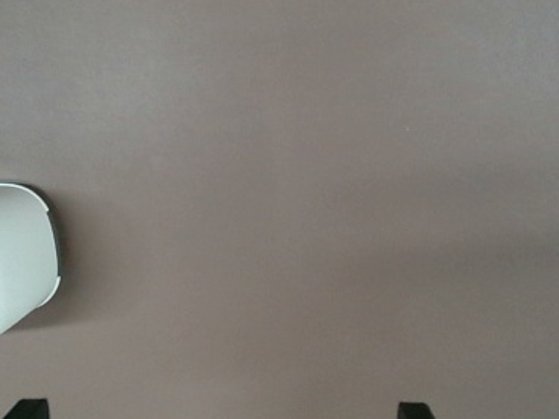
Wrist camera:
Give me the range from the camera to the surface at [506, 125]. [cm] Just the number.
=> 60.8
distance from camera to the surface at [266, 327]? [cm] Just the number.
=> 63.3
Please tell me the depth of the surface at [541, 319] as seen from the camera. [cm] Just the number.
=> 63.8
For this image, determine the depth of the surface at [497, 49]. [cm] Just the number.
=> 59.6
Work out how far the surface at [243, 286] is from the camera's viewpoint. [cm] Just the number.
=> 62.6
camera to the surface at [515, 151] distance pls
[cm] Just the number.
=> 61.1
What's the as-the-crow-flies distance from the surface at [266, 327] to the surface at [506, 125]? [cm] Just the number.
=> 32.6
How far off is the surface at [429, 336] from whoever took this picture? [cm] Just the number.
=> 63.8
